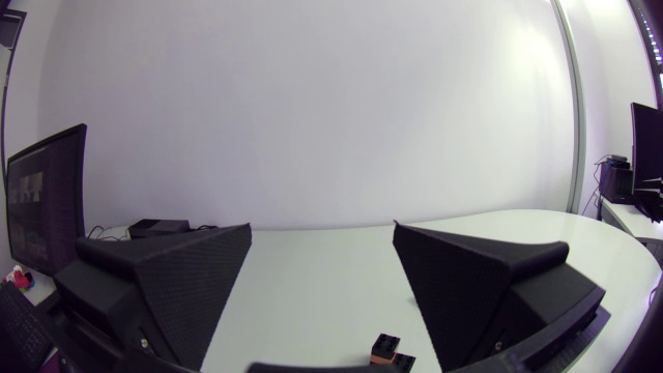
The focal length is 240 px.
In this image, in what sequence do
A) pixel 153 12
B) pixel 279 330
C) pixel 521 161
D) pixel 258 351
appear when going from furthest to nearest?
pixel 521 161 → pixel 153 12 → pixel 279 330 → pixel 258 351

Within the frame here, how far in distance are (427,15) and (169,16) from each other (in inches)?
39.92

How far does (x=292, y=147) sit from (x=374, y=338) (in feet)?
1.991

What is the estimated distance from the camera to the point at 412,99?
73.9 centimetres

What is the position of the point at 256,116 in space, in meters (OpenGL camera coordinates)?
(-0.213, 0.173, -0.752)

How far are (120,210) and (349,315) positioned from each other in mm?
1114

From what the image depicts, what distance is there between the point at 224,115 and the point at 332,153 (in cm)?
39.3

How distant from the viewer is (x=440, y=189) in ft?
2.618

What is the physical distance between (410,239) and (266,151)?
28.40 inches

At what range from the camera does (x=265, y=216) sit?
821 millimetres

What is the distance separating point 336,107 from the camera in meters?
0.746

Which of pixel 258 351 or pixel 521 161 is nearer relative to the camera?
pixel 258 351

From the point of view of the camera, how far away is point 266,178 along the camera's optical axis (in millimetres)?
794

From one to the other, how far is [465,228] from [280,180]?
2.209 ft

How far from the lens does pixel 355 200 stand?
807mm

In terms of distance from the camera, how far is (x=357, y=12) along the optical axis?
67.8 cm

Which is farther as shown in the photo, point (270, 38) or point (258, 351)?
point (270, 38)

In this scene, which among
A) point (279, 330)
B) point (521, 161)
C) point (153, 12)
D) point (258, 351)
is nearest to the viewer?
point (258, 351)

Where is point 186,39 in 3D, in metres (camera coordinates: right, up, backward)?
(-0.505, 0.486, -0.689)

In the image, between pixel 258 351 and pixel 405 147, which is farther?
pixel 405 147

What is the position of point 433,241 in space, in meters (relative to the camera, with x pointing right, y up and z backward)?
(0.042, -0.027, -0.076)

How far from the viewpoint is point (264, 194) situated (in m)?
0.805

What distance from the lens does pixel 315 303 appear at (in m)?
0.427
